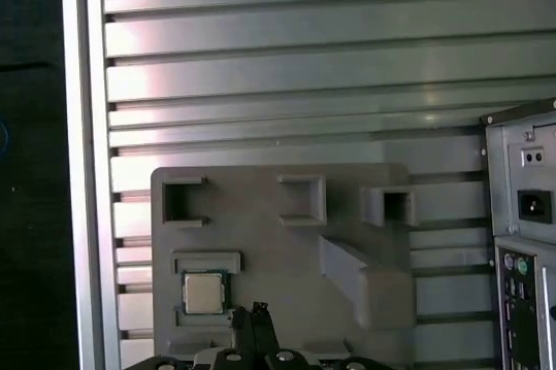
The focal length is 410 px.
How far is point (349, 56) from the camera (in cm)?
35.5
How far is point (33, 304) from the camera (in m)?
1.218
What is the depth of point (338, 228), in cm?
34.5
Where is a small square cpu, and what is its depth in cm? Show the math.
Position in the image: (204, 287)
Opposite edges: (183, 293), (227, 293)
Apparent size = 227 − 183 = 44 px
True size ≈ 3.6 cm
Depth = focal length × true size ÷ apparent size = 410 × 3.6 ÷ 44 = 33.5 cm
